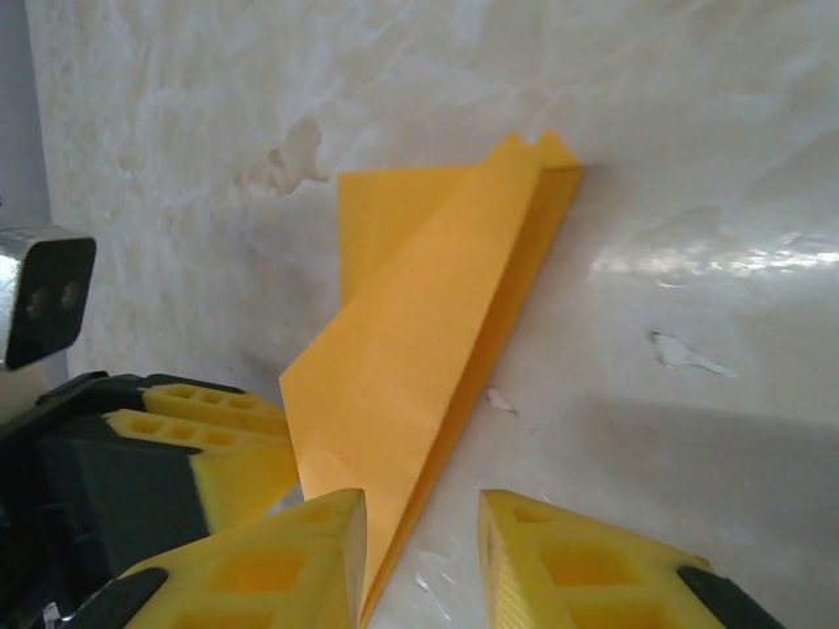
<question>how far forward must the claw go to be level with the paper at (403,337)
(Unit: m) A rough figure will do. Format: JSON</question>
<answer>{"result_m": 0.06}</answer>
